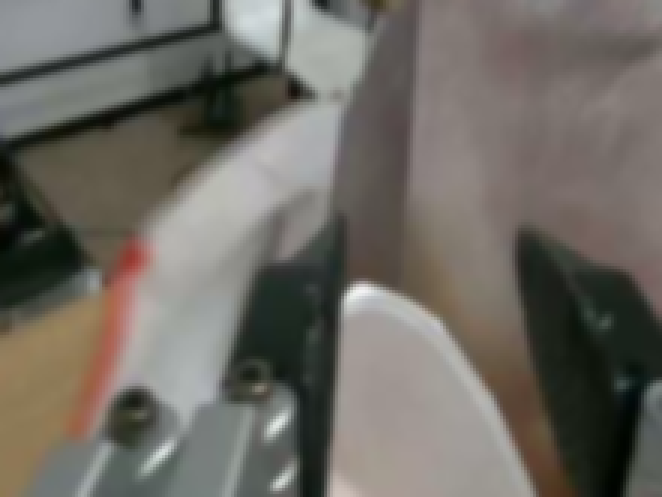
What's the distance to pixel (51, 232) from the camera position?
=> about 2.05 meters
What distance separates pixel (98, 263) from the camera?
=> about 2.16 meters
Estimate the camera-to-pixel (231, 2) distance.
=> about 2.18 meters
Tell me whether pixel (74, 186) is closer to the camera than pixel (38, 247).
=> no
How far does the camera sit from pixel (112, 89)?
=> about 2.87 meters
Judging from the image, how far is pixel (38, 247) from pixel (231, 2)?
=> about 0.92 meters
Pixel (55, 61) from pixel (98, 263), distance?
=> about 0.93 meters
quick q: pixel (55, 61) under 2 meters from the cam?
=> no
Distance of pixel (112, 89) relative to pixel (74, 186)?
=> about 0.49 meters
